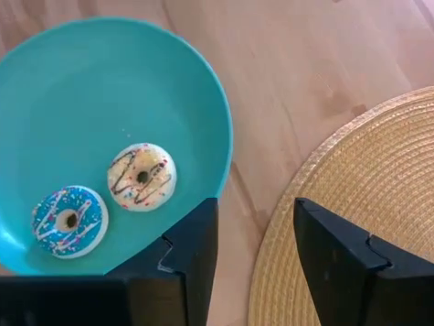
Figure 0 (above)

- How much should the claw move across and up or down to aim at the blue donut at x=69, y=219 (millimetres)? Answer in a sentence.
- The planar move that aligns the end effector with the blue donut at x=69, y=219 is 124 millimeters to the left and 52 millimeters down.
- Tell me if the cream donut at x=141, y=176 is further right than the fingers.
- Nope.
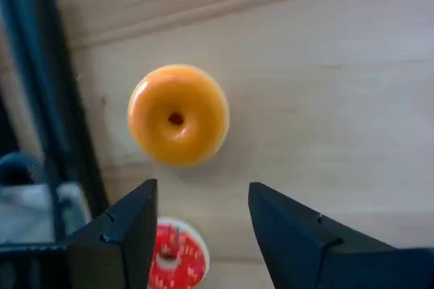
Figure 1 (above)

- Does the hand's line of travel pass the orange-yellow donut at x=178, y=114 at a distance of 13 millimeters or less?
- Nope.
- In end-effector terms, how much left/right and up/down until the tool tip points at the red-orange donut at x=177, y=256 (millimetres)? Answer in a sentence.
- To face the red-orange donut at x=177, y=256 head-on, the hand should translate 14 millimeters to the left and 56 millimeters down.
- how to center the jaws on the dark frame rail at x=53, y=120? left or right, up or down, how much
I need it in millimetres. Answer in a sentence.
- The lateral and vertical move bringing the gripper in line with the dark frame rail at x=53, y=120 is 82 millimeters to the left and 20 millimeters up.
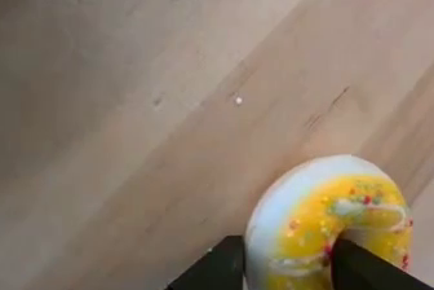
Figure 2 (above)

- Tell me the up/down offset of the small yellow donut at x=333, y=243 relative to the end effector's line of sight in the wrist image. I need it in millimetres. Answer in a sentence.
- The up/down move of the end effector in its own frame that lines it up with the small yellow donut at x=333, y=243 is 7 millimeters up.
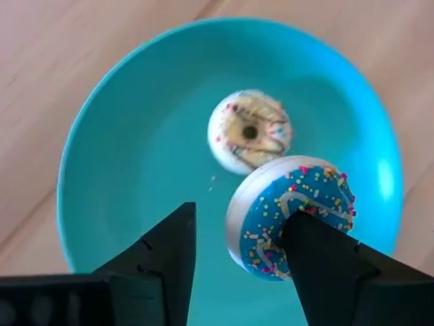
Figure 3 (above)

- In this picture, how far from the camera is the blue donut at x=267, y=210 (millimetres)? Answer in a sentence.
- The depth of the blue donut at x=267, y=210 is 90 millimeters.
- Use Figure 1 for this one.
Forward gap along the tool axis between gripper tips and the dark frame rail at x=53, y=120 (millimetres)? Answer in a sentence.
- Only counting the approach direction, the dark frame rail at x=53, y=120 is forward of the fingertip plane by 42 millimeters.
